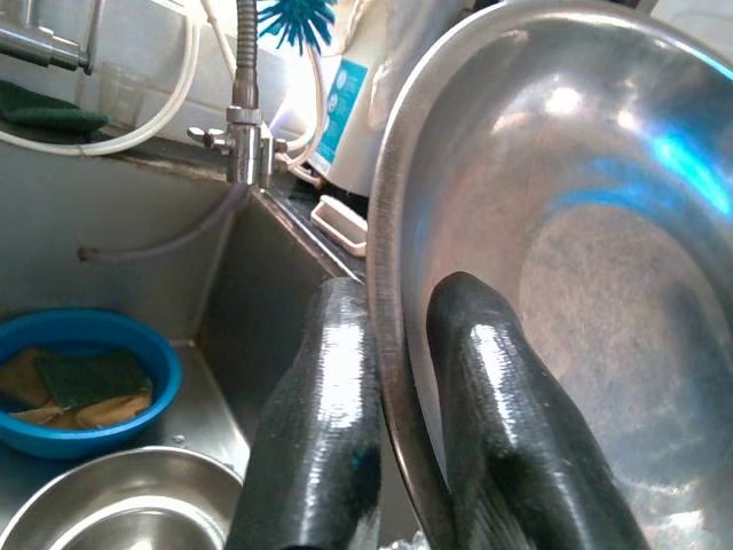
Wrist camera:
Find the distance between the blue bowl @ column 85, row 385 and the camera. (in inches) Roughly is fine. Answer: 16 inches
So how far away from us is the surface at column 163, row 529 in this picture, in inches? Roughly is fine. Answer: 14 inches
Which is closest to the camera between the surface at column 389, row 371 and the surface at column 614, row 125? Answer: the surface at column 389, row 371
How far off is the blue bowl @ column 85, row 385 from the surface at column 389, row 371, in inches? Roughly is fine. Answer: 17 inches
